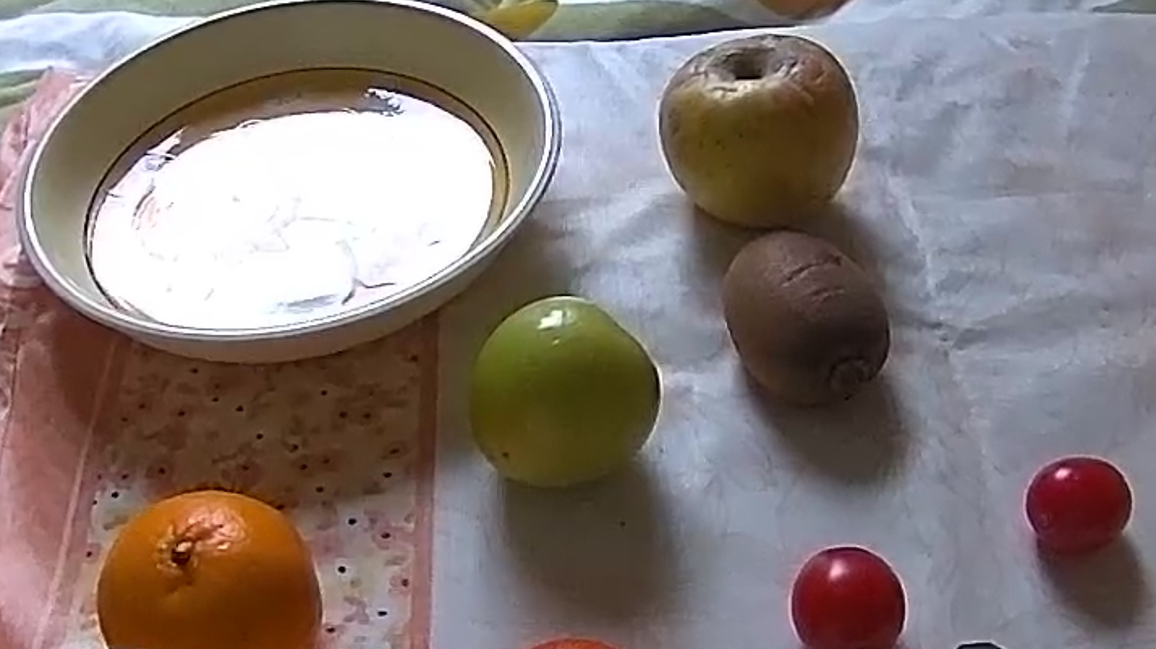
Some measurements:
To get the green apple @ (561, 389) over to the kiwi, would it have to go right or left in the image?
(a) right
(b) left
(a) right
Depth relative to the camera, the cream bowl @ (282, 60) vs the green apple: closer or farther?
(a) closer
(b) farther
(b) farther
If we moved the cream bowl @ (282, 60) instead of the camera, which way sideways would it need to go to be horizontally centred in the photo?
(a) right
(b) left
(a) right
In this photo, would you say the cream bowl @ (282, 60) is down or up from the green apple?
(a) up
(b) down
(a) up
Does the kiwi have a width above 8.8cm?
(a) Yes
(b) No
(b) No
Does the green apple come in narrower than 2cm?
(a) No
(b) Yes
(a) No
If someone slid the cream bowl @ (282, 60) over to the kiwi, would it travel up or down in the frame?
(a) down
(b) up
(a) down
